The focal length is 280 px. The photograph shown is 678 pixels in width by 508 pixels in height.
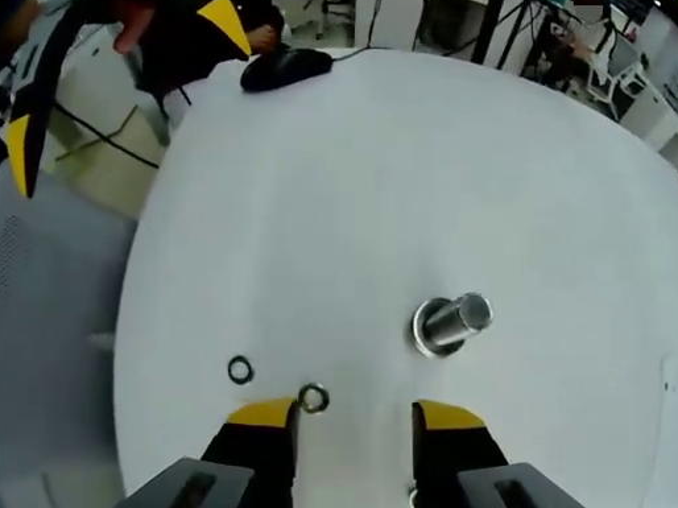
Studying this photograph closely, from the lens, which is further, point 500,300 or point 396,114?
point 396,114

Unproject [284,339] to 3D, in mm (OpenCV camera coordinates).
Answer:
(-35, 54, 169)

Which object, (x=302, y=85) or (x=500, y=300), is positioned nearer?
(x=500, y=300)

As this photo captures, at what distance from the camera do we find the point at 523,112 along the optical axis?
267 mm

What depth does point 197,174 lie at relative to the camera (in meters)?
0.23

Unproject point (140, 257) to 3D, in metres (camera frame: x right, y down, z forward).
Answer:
(-0.170, -0.001, 0.196)

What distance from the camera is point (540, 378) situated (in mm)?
150

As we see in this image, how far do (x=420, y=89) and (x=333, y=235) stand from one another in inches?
8.49

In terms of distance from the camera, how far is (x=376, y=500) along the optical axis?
12.3 centimetres

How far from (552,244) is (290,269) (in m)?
0.22

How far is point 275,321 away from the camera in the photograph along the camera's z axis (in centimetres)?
17.4

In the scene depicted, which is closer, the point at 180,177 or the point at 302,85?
the point at 180,177

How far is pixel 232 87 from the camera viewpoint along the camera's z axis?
285 mm

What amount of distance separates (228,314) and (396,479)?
0.510 feet

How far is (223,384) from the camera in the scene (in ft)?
0.51

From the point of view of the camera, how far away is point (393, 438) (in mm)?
141

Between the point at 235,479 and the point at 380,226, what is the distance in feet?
0.58

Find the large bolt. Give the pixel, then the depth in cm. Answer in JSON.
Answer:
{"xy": [451, 322], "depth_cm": 11.8}
